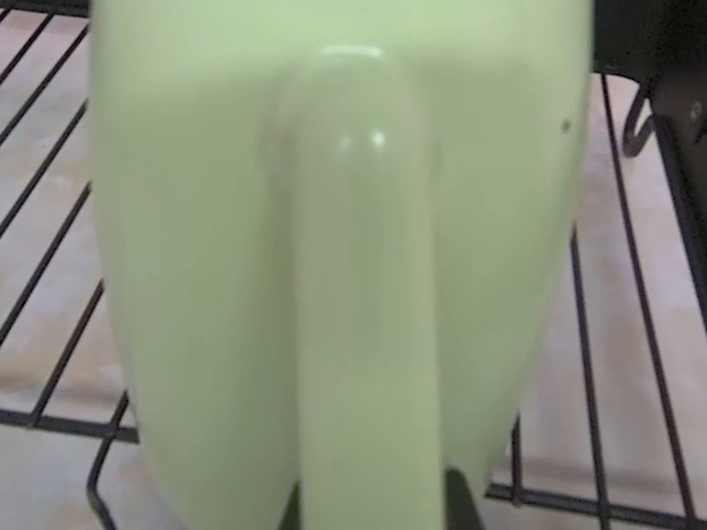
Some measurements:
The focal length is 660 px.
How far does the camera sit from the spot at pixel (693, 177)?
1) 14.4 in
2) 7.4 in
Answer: 2)
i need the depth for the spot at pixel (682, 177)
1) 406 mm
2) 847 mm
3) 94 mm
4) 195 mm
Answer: 4)
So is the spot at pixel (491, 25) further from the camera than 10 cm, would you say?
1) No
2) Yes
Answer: 1)
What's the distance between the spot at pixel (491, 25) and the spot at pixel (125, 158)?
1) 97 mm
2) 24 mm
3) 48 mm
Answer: 3)
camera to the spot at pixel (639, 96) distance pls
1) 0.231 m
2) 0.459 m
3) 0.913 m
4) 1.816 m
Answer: 1)
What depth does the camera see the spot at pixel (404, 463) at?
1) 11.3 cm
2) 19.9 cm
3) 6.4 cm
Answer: 3)
